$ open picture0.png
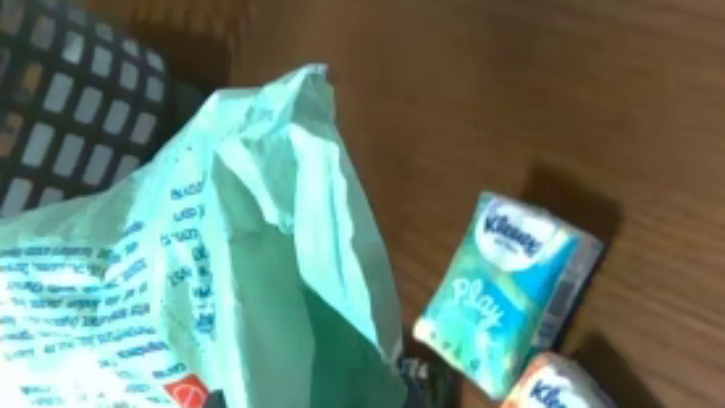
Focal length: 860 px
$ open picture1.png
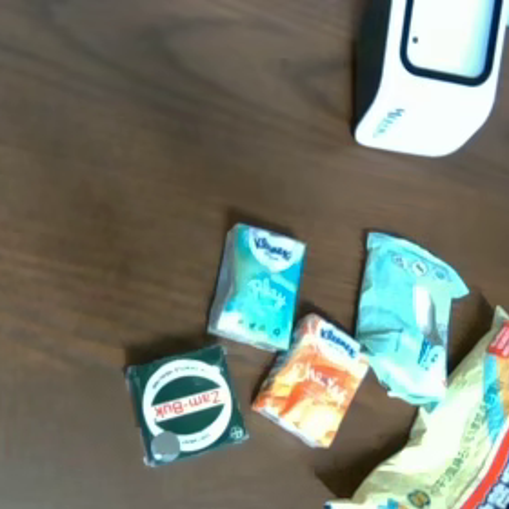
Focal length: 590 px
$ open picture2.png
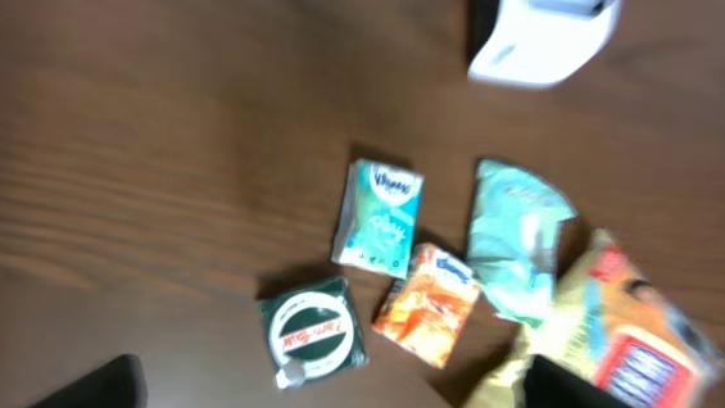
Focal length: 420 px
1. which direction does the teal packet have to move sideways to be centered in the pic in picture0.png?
left
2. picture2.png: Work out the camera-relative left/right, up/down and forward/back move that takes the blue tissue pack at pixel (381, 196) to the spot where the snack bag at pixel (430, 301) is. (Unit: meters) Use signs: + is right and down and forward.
0.034, 0.073, 0.002
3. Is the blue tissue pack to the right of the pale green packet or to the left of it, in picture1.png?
left
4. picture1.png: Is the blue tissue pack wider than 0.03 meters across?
yes
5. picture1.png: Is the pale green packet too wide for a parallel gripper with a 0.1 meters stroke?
no
